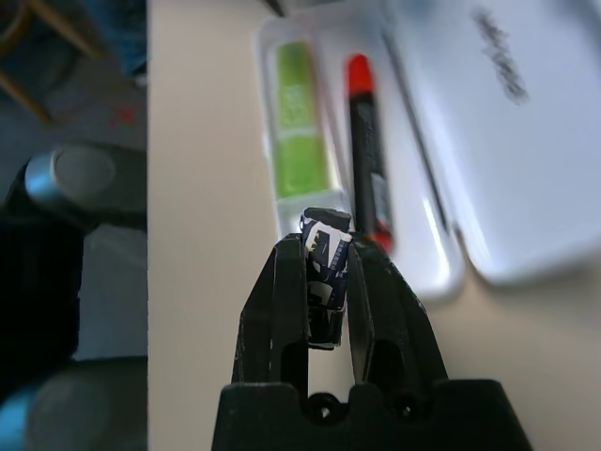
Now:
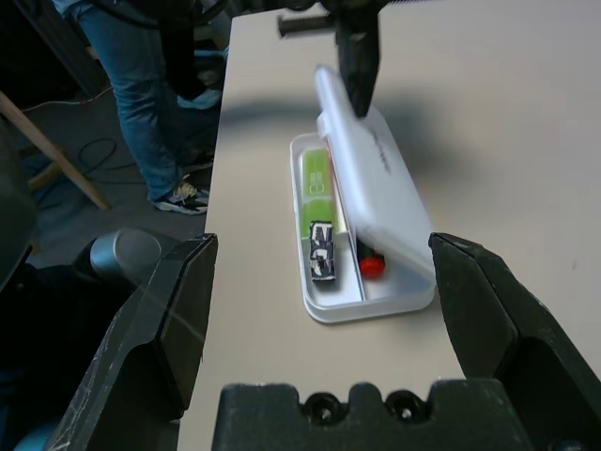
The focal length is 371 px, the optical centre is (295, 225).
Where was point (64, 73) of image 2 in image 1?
out of view
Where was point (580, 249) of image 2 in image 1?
out of view
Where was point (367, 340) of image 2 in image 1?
hidden
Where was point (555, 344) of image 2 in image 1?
on the gripper
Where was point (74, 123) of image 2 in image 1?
out of view
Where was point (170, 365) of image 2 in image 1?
on the gripper
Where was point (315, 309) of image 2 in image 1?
hidden
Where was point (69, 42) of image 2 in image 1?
out of view
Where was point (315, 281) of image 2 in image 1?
hidden
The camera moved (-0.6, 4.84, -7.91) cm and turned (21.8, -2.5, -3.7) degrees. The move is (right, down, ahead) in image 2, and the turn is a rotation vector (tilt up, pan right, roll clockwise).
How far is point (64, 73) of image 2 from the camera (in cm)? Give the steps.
In image 1: out of view, so can't triangulate
Depth ~ 193.6 cm
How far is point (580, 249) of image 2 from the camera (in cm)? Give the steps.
In image 1: out of view, so can't triangulate
Depth ~ 23.1 cm
